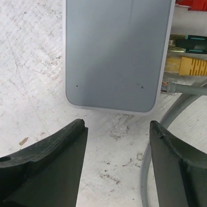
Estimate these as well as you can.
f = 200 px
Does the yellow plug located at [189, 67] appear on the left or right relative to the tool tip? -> right
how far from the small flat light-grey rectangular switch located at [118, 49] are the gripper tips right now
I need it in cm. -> 5.5
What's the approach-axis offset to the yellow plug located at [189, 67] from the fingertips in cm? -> 2.5
